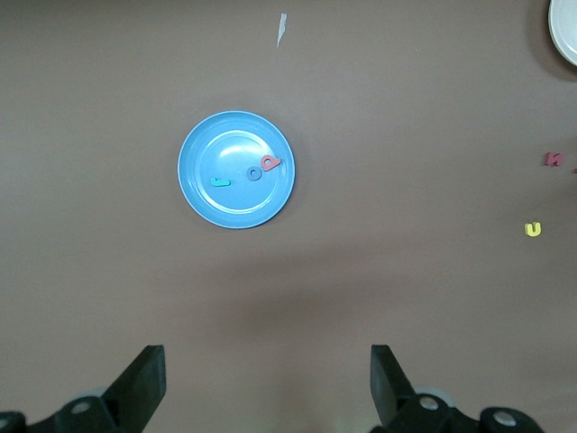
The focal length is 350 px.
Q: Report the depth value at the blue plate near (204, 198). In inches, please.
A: 24.0 in
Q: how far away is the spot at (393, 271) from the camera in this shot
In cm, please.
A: 63.8 cm
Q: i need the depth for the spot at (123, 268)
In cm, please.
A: 63.8 cm
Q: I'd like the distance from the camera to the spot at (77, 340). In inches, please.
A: 25.9 in
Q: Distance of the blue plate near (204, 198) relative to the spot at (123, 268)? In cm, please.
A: 20.3 cm
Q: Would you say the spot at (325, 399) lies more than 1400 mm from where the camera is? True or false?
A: false
